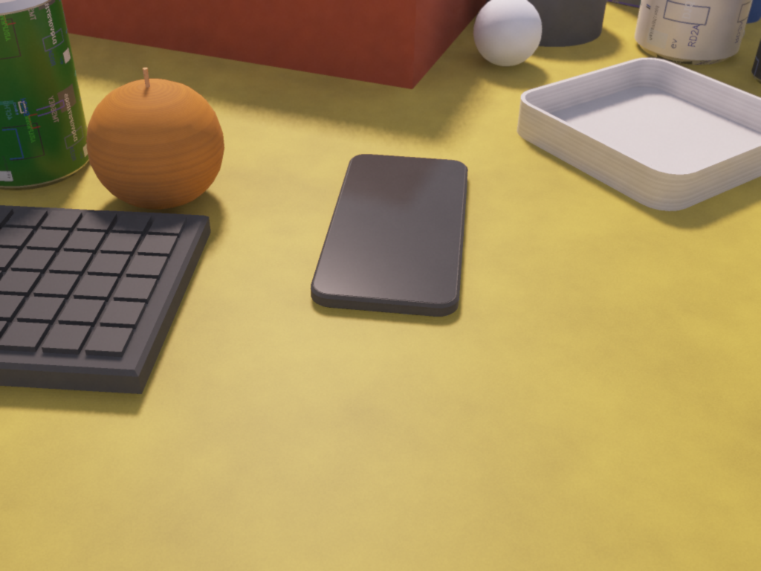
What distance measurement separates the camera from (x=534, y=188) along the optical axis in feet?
1.701

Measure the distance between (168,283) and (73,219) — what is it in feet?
0.262

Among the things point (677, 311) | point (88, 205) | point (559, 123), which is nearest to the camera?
point (677, 311)

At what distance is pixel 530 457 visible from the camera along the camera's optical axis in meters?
0.340

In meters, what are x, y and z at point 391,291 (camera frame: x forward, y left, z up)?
(0.416, -0.005, -0.003)

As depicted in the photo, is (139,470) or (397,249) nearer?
(139,470)

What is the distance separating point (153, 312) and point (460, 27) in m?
0.452

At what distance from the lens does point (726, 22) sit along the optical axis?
0.665 meters

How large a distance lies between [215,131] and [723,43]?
1.420 ft

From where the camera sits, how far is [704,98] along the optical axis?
0.609 metres

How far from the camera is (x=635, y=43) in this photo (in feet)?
2.383

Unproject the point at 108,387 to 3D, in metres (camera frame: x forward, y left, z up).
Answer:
(0.362, 0.116, -0.044)

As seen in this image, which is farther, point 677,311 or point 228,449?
point 677,311

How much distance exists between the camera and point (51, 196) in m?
0.500

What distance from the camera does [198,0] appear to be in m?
0.660

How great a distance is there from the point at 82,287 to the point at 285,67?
325 millimetres

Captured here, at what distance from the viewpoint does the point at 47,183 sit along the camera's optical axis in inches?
19.91
